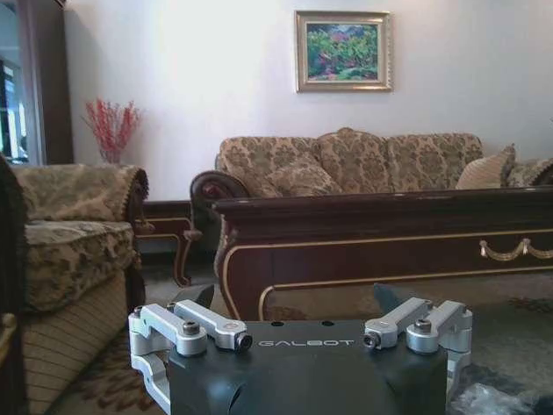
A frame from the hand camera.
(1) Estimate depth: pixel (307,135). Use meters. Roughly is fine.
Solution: That's 2.87 meters.
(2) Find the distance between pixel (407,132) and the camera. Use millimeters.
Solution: About 2932 millimeters.
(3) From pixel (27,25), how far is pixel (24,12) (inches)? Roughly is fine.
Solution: Straight line: 3 inches.
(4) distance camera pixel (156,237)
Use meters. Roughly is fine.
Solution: Somewhere near 1.94 meters.
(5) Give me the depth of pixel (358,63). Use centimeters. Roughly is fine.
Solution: That's 287 centimeters.
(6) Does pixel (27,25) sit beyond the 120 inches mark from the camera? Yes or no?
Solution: no
